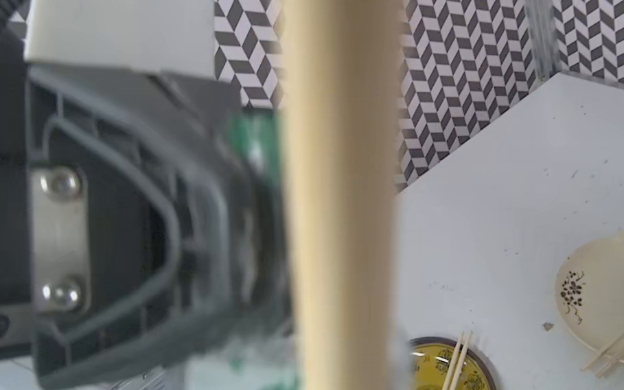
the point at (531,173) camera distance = 66 cm.
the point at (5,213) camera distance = 10 cm.
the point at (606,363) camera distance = 44 cm.
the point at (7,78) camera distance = 10 cm.
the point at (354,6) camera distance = 5 cm.
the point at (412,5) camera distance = 68 cm.
